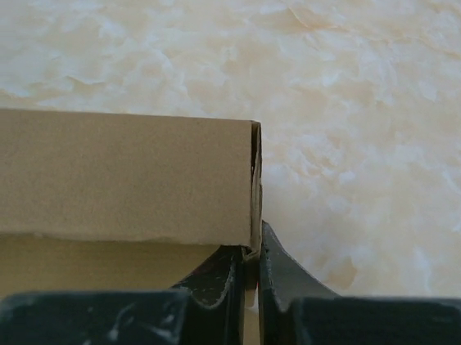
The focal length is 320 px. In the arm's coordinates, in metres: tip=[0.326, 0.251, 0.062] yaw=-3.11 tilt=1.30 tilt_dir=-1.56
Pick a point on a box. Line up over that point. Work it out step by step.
Box: at (117, 200)
Where the gripper would land: (253, 230)
Offset right in the picture ≈ -0.046 m
Offset up in the picture ≈ -0.008 m (measured in the arm's xy plane; from this camera angle, the point appears above the landing spot)
Picture right, in the arm's axes = (cos(yaw), sin(yaw)) = (cos(-3.11), sin(-3.11)) = (-1.000, -0.032)
Picture up, in the arm's axes = (-sin(yaw), cos(yaw)) = (0.032, -1.000)
Move = offset right · picture right + offset up · picture up = -0.046 · (-1.000, -0.032) + (-0.008) · (0.032, -1.000) = (0.046, 0.009) m
Target = tip + move = (0.326, 0.251) + (0.046, 0.009) = (0.372, 0.260) m
Length of the move = √(0.046² + 0.009²) = 0.047 m
Lined up before moving (within 0.02 m)? 0.047 ≥ 0.02, so no
